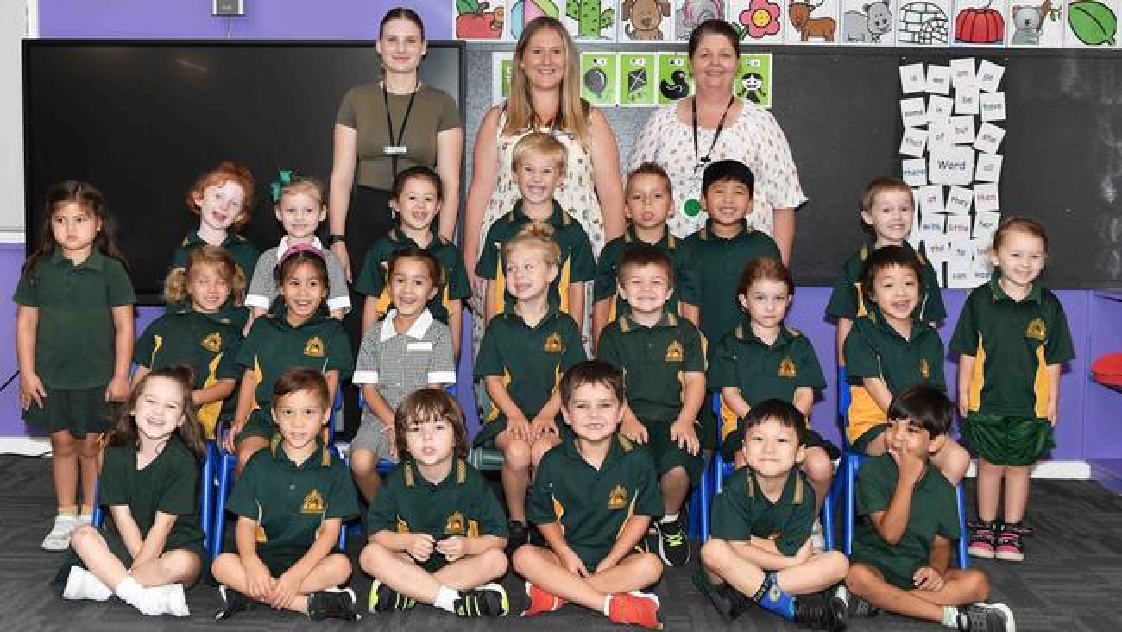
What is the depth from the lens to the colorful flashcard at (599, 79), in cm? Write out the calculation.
Opposite edges: (599, 52), (599, 106)
Physical size across the view ≈ 21.7 cm
Size in pixels = 106 − 52 = 54 px
Focal length ≈ 1220 px
Depth = focal length × physical size ÷ size in pixels = 1220 × 21.7 ÷ 54 = 490.3 cm
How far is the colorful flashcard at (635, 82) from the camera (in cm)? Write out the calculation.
Opposite edges: (637, 52), (637, 106)
Physical size across the view ≈ 21.7 cm
Size in pixels = 106 − 52 = 54 px
Depth = focal length × physical size ÷ size in pixels = 1220 × 21.7 ÷ 54 = 490.3 cm
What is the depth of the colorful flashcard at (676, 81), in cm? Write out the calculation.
Opposite edges: (669, 52), (669, 102)
Physical size across the view ≈ 20.3 cm
Size in pixels = 102 − 52 = 50 px
Depth = focal length × physical size ÷ size in pixels = 1220 × 20.3 ÷ 50 = 495.3 cm
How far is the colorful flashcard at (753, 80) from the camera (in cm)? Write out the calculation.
Opposite edges: (764, 53), (764, 107)
Physical size across the view ≈ 21.7 cm
Size in pixels = 107 − 53 = 54 px
Depth = focal length × physical size ÷ size in pixels = 1220 × 21.7 ÷ 54 = 490.3 cm
